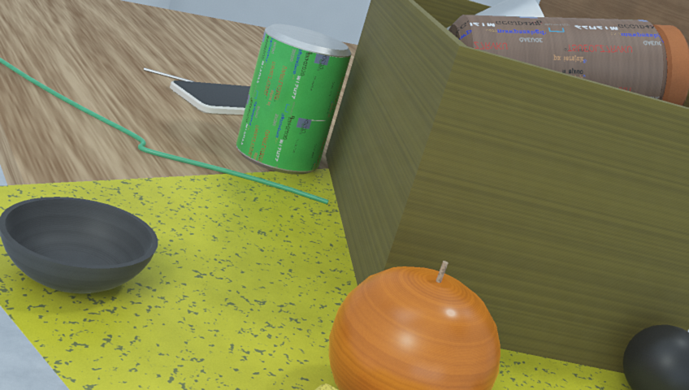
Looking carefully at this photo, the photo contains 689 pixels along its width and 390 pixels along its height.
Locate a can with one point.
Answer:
(292,99)

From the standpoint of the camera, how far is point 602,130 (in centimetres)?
45.2

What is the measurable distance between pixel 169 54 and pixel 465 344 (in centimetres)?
68.3

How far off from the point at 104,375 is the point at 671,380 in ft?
1.02

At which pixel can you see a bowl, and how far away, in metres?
(76, 243), 0.457 metres

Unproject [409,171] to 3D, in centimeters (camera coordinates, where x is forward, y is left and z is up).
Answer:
(46.6, -3.7, 1.3)

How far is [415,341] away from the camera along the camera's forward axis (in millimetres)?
351

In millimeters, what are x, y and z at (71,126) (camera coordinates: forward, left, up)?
(643, 216, 54)

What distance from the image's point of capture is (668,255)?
1.597 ft

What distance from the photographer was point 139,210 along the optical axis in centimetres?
53.5

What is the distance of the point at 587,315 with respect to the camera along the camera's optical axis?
19.57 inches

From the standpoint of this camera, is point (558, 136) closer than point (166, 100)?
Yes

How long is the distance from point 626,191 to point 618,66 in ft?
0.26

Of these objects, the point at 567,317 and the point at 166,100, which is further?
the point at 166,100

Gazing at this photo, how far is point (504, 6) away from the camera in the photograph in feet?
2.15

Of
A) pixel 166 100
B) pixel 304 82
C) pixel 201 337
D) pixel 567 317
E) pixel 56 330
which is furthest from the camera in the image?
pixel 166 100

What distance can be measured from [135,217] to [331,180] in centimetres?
26.1

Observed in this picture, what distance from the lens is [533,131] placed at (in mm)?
448

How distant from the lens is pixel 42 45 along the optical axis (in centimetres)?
83.1
